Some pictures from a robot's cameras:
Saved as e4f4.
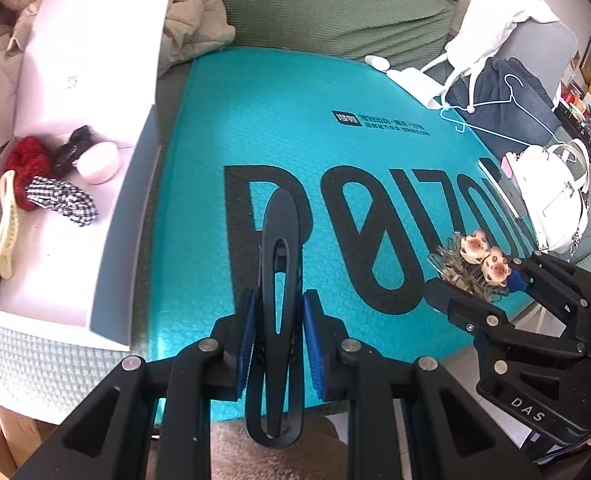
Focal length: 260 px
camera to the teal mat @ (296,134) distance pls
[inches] ~12.0 inches
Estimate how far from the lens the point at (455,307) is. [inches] ~4.6 inches
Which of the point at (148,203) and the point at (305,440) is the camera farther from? the point at (148,203)
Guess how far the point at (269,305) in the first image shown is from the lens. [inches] ~4.4 inches
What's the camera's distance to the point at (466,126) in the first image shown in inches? ~19.2 inches
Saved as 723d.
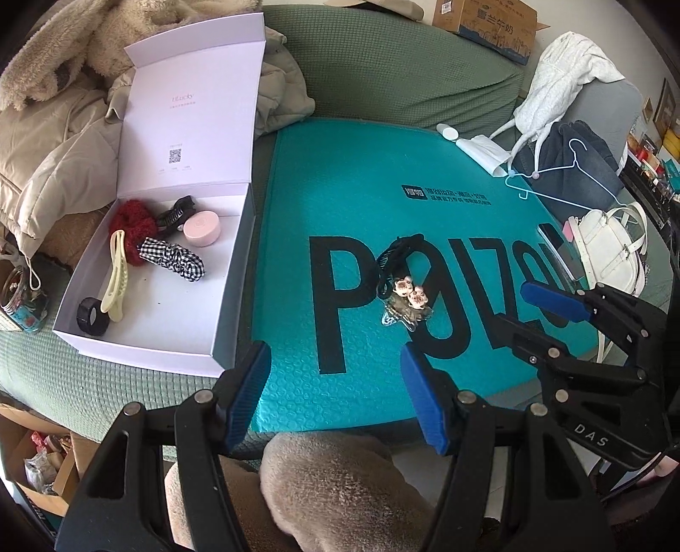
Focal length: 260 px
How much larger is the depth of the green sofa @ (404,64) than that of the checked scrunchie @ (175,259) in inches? ~10.2 inches
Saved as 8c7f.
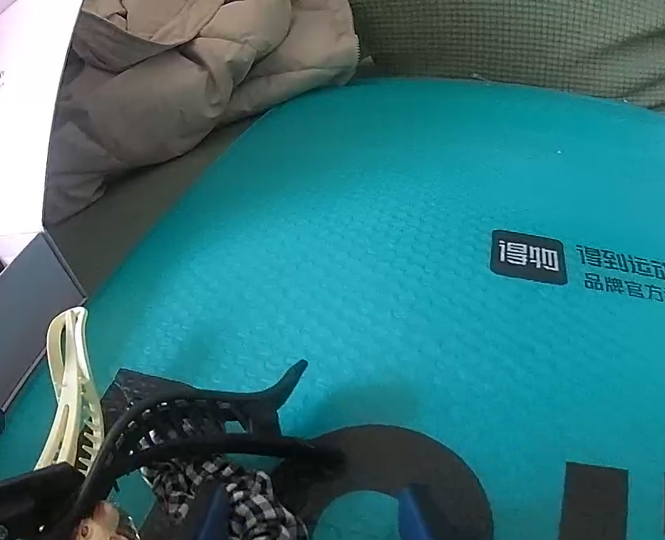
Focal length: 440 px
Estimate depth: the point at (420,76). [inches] ~20.2 inches
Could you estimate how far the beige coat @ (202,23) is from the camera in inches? ~16.1 inches
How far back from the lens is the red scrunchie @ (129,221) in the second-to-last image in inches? ~10.7 inches
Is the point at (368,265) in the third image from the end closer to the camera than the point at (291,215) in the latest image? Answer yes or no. yes
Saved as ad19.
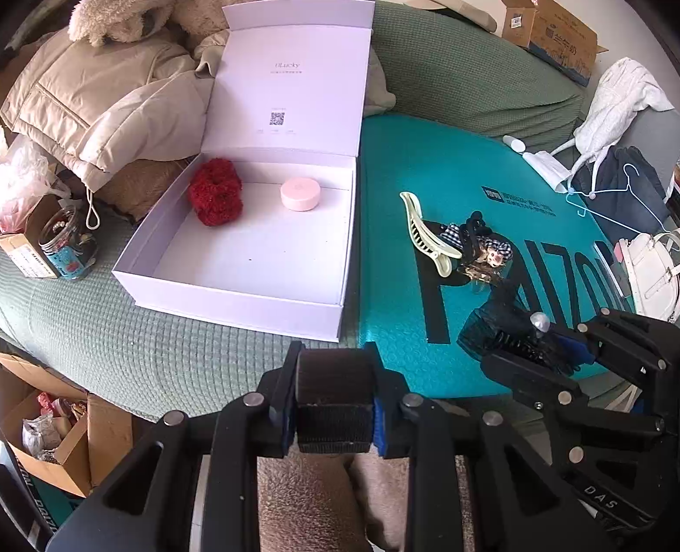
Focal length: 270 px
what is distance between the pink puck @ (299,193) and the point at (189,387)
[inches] ~10.1 inches
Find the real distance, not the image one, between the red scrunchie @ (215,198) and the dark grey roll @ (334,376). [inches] ~10.3 inches
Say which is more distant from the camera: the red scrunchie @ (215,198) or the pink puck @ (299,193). the pink puck
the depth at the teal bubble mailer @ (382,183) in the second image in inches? ~16.9 inches
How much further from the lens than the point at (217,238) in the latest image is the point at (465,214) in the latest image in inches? ~2.8 inches
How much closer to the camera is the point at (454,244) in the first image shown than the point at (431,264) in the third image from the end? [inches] 7.6 inches
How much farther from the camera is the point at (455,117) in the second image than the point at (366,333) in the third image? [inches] 18.6 inches
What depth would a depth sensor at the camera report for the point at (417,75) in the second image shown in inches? ~21.4 inches
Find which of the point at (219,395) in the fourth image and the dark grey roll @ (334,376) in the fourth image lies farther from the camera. the point at (219,395) in the fourth image
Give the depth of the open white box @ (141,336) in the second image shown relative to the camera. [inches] ~9.0 inches
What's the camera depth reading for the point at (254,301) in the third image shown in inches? ~8.4 inches
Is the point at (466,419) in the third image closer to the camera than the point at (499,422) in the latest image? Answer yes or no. no
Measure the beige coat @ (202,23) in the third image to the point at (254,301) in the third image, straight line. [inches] ~14.3 inches
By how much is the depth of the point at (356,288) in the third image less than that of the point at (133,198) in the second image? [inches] 3.2 inches
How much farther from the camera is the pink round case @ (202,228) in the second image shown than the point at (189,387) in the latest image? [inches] 3.5 inches
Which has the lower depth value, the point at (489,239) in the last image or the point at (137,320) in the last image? the point at (137,320) in the last image
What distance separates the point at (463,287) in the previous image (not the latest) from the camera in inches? ~7.8 inches
